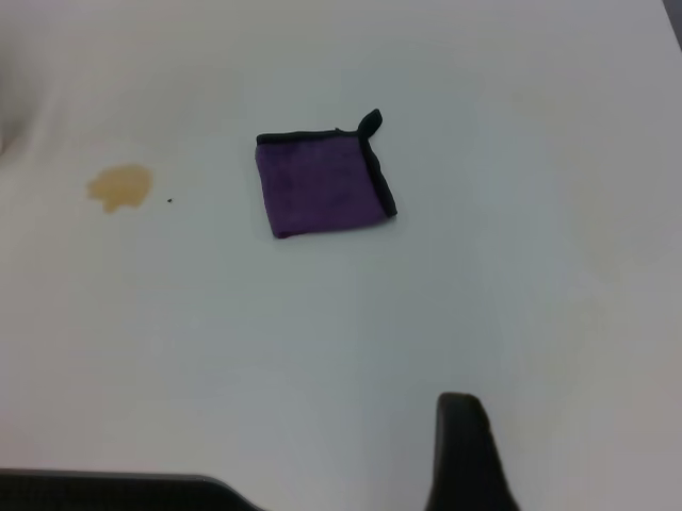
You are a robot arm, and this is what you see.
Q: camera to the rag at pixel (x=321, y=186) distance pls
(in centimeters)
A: 59.0
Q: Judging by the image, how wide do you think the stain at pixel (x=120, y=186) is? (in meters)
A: 0.059
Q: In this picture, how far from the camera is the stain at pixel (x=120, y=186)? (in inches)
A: 23.4
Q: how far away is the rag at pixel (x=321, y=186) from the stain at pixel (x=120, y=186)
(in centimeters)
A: 18.3
